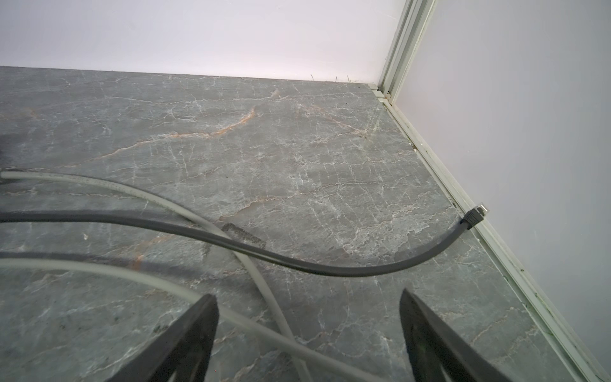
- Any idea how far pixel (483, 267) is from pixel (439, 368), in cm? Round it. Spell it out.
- seventeen centimetres
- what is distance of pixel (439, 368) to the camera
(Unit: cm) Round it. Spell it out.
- seven centimetres
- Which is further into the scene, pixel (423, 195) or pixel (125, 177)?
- pixel (423, 195)
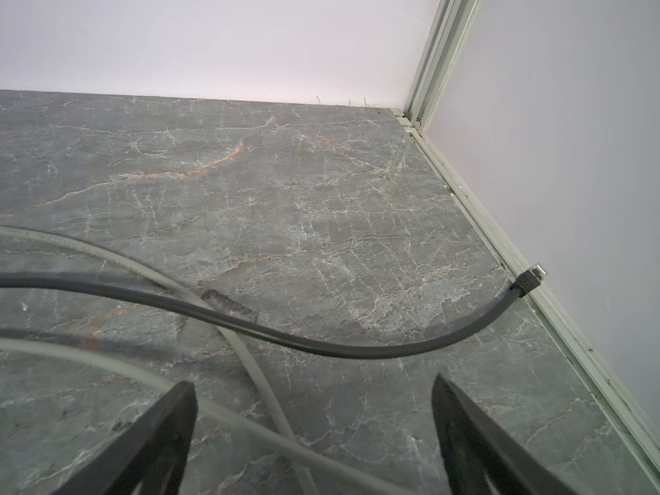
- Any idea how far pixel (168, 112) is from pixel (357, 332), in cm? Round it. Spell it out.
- thirty-two centimetres
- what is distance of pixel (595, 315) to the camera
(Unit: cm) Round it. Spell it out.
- twenty-four centimetres
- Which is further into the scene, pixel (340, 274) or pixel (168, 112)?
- pixel (168, 112)
